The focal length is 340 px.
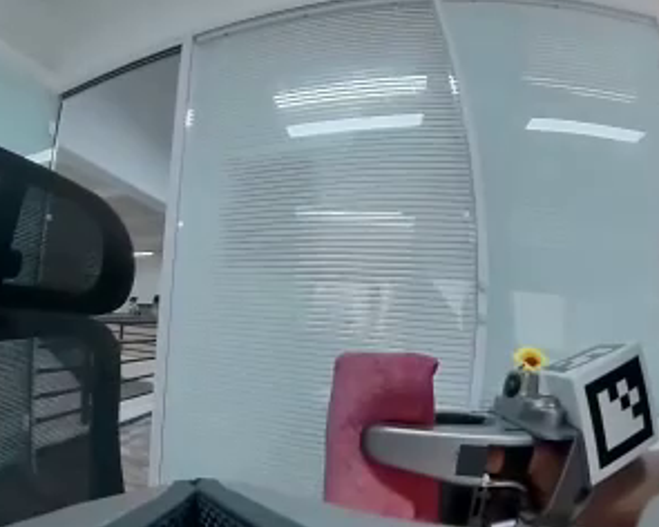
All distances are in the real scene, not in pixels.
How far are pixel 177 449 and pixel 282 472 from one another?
1.415 feet

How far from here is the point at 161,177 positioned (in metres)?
1.446

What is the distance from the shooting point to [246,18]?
4.587 ft

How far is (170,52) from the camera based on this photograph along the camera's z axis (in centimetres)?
146.5

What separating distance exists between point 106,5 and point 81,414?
8.096 ft

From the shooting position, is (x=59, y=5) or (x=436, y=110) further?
(x=59, y=5)

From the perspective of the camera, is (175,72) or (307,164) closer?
(307,164)

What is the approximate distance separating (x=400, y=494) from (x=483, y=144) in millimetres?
1269

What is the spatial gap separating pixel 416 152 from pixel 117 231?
1.093 metres

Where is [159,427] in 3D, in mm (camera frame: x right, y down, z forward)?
(-636, 664, 1123)

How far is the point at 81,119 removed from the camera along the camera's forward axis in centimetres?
155.4

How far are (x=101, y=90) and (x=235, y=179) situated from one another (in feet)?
3.820

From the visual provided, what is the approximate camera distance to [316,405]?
111.1 cm

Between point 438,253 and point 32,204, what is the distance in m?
1.125

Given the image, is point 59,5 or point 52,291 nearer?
point 52,291

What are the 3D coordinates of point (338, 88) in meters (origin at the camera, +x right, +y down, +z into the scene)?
(0.068, -0.673, 1.315)

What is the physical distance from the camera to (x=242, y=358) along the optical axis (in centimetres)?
115.9

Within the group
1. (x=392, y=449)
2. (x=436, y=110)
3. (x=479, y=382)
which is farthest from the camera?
(x=436, y=110)

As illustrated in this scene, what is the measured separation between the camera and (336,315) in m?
1.162

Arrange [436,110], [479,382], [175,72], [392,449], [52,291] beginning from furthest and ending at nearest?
[175,72] > [436,110] > [479,382] > [52,291] > [392,449]

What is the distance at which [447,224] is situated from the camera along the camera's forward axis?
46.88 inches

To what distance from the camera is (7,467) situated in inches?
8.64

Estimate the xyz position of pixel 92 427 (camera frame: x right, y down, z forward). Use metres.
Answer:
(-0.340, 0.252, 0.381)
